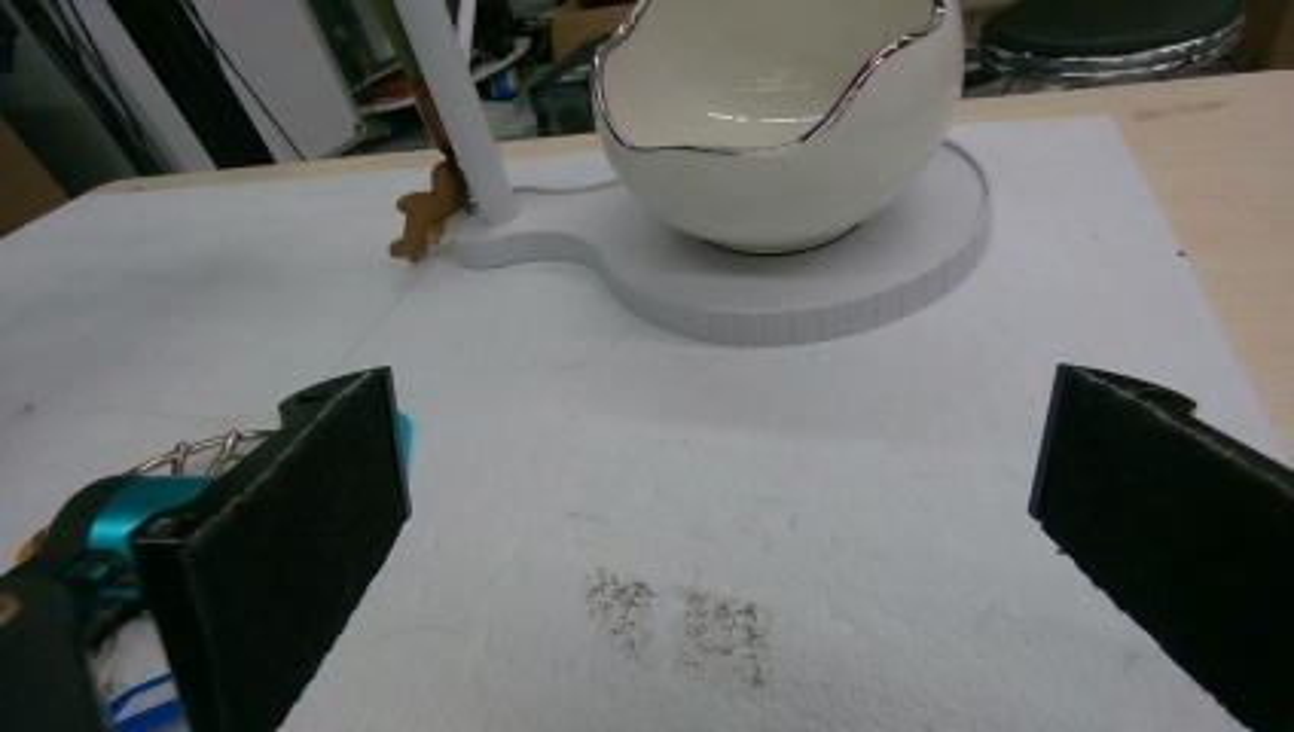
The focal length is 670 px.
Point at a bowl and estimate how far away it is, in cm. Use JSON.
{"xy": [776, 123], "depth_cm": 28.7}
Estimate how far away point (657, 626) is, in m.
0.169
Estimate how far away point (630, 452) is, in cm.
21.7
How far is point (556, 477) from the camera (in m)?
0.215
